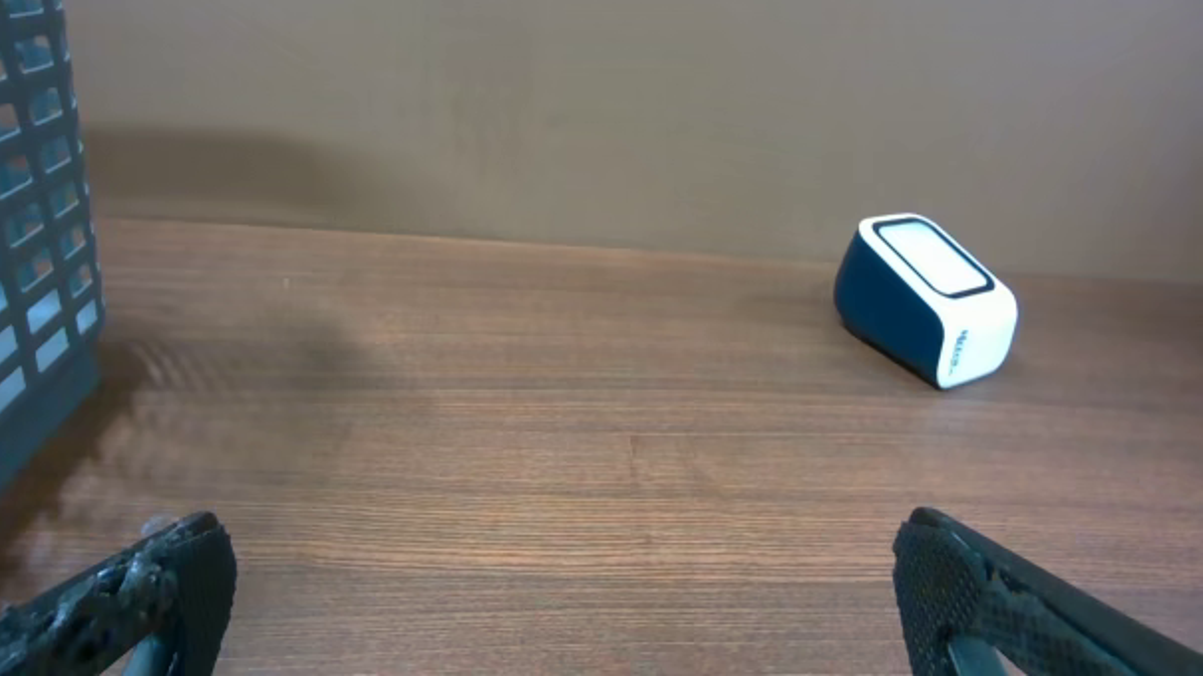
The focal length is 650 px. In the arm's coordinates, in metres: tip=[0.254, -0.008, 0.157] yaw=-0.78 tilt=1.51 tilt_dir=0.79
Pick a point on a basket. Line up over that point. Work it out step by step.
Basket: at (16, 281)
Going straight down, the gripper lands: below the image
Offset right in the image ≈ -0.242 m
Offset up in the image ≈ 0.191 m
Image right, in the arm's axes = (cos(yaw), sin(yaw)) = (cos(-0.78), sin(-0.78)) = (0.711, -0.703)
Image up, in the arm's axes = (-sin(yaw), cos(yaw)) = (0.703, 0.711)
Move = offset right · image right + offset up · image up = -0.242 · (0.711, -0.703) + 0.191 · (0.703, 0.711) = (-0.038, 0.306) m
Goal = tip + move = (0.254, -0.008) + (-0.038, 0.306) = (0.216, 0.298) m
Distance to move = √((-0.038)² + 0.306²) = 0.308 m
Lined up before moving (within 0.02 m)? 0.308 ≥ 0.02, so no
